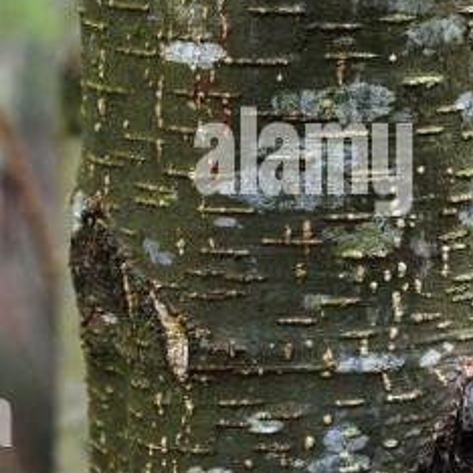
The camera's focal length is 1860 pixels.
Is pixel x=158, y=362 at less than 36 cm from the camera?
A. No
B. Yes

A.

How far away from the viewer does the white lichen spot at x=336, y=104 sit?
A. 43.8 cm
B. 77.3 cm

B.

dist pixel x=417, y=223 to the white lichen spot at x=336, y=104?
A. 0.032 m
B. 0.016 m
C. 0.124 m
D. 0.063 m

D.

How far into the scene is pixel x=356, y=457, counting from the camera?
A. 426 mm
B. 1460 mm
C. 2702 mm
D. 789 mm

D.

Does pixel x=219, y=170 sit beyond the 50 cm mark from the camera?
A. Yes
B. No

A.

